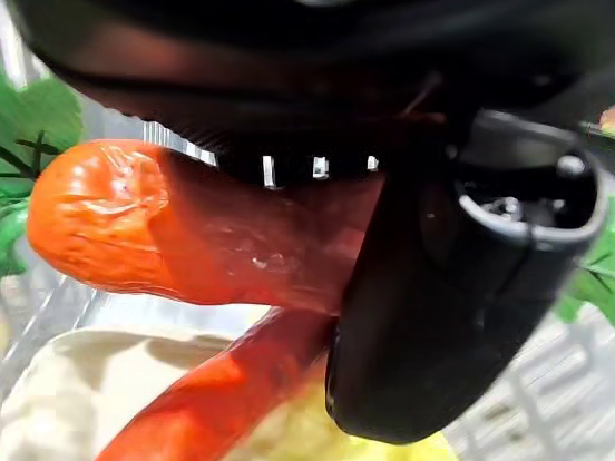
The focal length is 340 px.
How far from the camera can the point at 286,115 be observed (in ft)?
0.197

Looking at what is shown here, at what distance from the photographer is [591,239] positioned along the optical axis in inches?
2.21

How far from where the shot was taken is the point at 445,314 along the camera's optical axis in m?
0.066

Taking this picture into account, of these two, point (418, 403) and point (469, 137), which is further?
point (418, 403)

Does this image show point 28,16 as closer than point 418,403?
Yes

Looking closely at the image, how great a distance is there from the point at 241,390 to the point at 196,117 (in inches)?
3.40

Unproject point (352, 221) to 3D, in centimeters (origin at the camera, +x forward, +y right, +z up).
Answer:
(8.3, 1.1, 0.2)

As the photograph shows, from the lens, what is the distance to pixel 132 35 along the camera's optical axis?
49 mm

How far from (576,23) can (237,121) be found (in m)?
0.052

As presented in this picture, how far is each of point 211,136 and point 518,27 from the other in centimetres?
5.6

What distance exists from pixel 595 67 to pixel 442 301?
43 millimetres

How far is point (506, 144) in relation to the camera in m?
0.056

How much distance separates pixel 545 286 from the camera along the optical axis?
0.059 metres

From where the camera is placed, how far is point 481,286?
60 mm

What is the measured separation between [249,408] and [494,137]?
104mm

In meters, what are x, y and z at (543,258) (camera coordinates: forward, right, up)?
(0.055, 0.040, -0.005)

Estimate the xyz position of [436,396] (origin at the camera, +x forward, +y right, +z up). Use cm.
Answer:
(7.8, 3.1, -4.0)

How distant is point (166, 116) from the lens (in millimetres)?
66

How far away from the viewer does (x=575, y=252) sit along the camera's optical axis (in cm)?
5.6

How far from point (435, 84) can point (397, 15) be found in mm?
13

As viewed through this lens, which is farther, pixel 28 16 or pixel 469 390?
pixel 469 390
